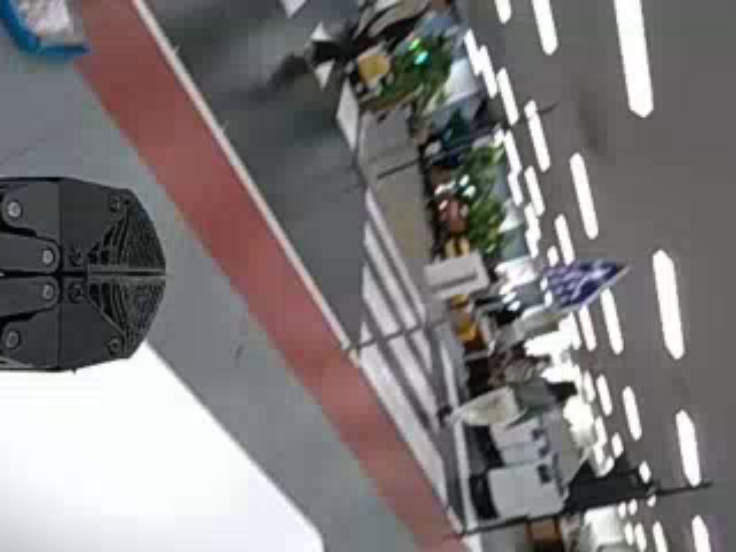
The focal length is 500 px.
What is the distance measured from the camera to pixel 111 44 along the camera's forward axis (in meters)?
2.232

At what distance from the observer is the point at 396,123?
10.451m

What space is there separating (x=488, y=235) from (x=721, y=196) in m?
7.266

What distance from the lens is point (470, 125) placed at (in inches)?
266.58

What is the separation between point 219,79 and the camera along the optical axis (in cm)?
334.6

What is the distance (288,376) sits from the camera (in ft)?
9.296

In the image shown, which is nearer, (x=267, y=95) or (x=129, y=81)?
(x=129, y=81)

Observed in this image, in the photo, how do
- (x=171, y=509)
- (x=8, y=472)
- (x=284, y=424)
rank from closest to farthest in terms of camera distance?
(x=8, y=472) → (x=171, y=509) → (x=284, y=424)

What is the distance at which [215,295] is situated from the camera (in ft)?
7.795

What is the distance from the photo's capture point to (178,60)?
2.847 m

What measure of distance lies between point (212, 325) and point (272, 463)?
0.729 m

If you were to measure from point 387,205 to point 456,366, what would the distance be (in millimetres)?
3138

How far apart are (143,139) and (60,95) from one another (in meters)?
0.454

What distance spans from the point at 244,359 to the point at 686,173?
135.90 inches

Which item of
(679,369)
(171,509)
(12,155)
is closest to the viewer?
(171,509)

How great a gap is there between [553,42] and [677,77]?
2482mm

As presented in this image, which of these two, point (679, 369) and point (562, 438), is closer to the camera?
point (679, 369)

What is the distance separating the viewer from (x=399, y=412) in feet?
15.254

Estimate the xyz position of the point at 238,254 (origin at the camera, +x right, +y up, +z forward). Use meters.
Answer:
(-0.729, 0.123, 2.739)

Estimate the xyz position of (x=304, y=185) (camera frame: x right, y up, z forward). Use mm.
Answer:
(-557, 792, 4312)

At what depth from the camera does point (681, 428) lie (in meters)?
5.897

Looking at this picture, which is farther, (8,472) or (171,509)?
(171,509)

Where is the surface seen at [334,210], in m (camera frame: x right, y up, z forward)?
(-0.340, 0.653, 4.947)
